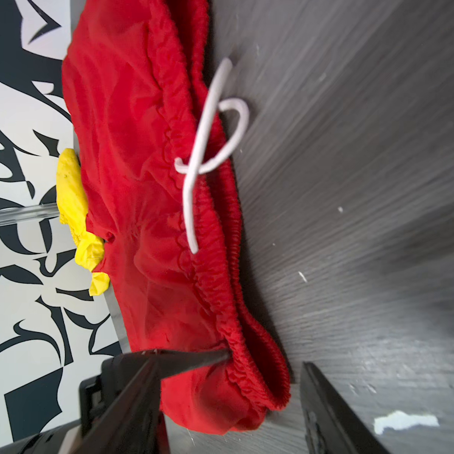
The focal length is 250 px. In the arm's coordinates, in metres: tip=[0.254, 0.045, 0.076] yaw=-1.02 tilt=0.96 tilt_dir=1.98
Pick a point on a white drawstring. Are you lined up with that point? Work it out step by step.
White drawstring: at (205, 129)
Spot straight below the gripper: (333, 306)
Error right in the picture ≈ -0.079 m
Error up in the picture ≈ 0.079 m
Picture right, in the arm's axes = (cos(yaw), sin(yaw)) = (cos(-1.02), sin(-1.02)) = (0.523, -0.852)
Picture up, in the arm's axes = (-sin(yaw), cos(yaw)) = (0.852, 0.523)
Move = error right × picture right + error up × picture up = -0.079 × (0.523, -0.852) + 0.079 × (0.852, 0.523) = (0.026, 0.109) m
Target = tip + move = (0.254, 0.045) + (0.026, 0.109) = (0.280, 0.154) m
Length of the move = √(0.026² + 0.109²) = 0.112 m
Lined up (within 0.02 m)? 0.112 ≥ 0.02, so no
